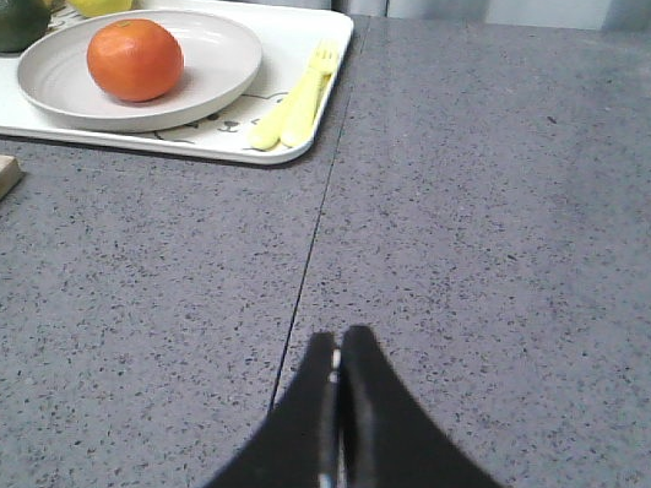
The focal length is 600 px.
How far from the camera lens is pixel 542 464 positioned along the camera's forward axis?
0.275 metres

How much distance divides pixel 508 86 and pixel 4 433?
1.503 feet

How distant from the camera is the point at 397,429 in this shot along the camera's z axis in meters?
0.079

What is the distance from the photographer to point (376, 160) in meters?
0.448

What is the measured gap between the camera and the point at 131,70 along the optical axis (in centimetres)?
45.9

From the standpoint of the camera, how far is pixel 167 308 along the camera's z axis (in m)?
0.341

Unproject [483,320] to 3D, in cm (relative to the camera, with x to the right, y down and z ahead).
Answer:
(8.7, 4.2, 33.5)

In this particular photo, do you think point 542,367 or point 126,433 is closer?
point 126,433

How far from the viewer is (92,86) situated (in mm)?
516

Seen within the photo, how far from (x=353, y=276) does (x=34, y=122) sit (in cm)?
29.6

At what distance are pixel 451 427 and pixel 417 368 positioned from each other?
3.5 centimetres

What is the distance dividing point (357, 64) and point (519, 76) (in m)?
0.150

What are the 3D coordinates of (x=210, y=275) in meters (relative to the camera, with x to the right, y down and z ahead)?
(-0.068, 0.018, 0.359)

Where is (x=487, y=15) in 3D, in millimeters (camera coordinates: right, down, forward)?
(180, -254, 657)

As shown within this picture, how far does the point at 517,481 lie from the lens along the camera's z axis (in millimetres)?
270

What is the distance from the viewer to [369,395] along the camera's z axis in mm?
89

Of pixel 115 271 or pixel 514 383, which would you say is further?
pixel 115 271

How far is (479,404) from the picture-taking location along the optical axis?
0.973 ft

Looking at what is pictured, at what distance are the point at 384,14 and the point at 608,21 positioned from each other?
23.7 centimetres

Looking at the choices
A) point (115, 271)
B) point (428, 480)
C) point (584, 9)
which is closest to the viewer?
point (428, 480)

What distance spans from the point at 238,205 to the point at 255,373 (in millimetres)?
137

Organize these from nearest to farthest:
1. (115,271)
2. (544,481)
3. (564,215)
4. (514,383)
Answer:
(544,481) → (514,383) → (115,271) → (564,215)

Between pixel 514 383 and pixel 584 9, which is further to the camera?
pixel 584 9
